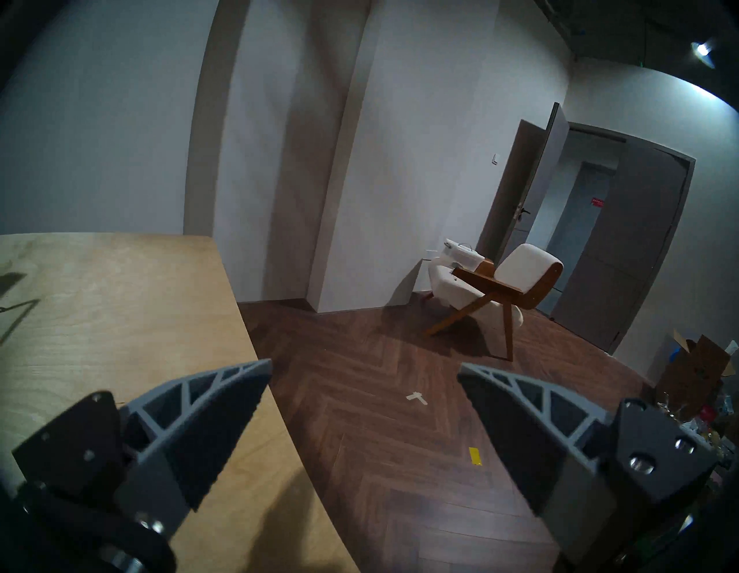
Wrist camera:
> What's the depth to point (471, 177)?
Estimated at 2.44 m.
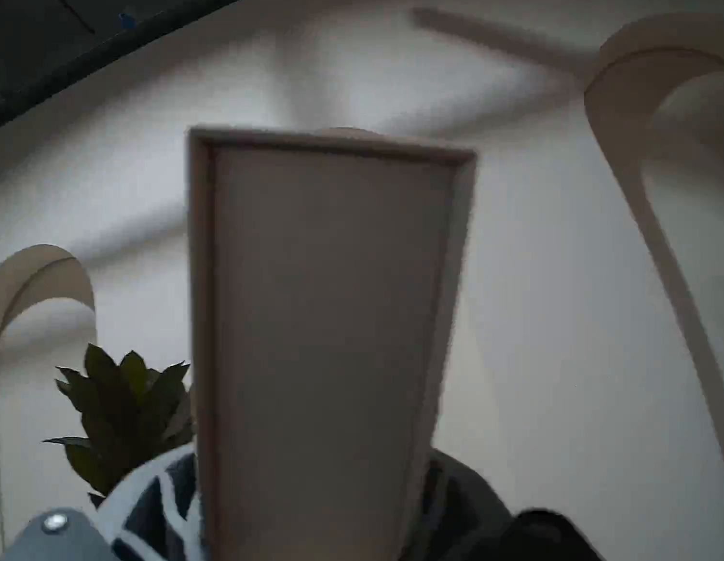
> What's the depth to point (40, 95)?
Estimated at 2.04 m.
